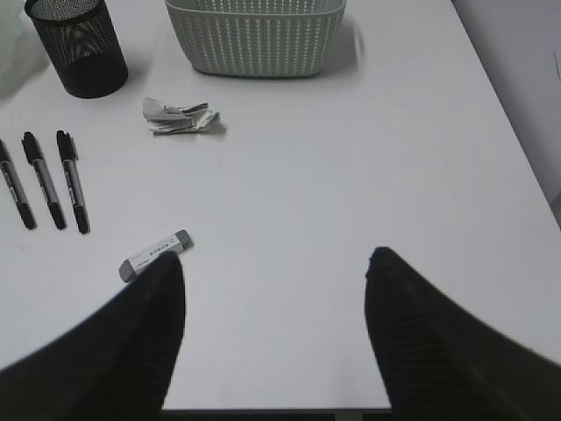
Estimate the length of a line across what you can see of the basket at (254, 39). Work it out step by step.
Real size ≈ 17.5 cm
Opposite edges: (178, 38), (334, 38)
Size in the image = 334 − 178 = 156 px
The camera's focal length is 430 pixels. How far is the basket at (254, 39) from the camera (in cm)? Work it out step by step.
Distance from the camera = focal length × real size / size in the image = 430 × 17.5 / 156 = 48.2 cm
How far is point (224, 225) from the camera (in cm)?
39.5
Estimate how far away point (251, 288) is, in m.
0.358
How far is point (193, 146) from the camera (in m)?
0.455
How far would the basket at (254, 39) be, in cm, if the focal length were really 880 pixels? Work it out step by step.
Distance from the camera = focal length × real size / size in the image = 880 × 17.5 / 156 = 98.7 cm
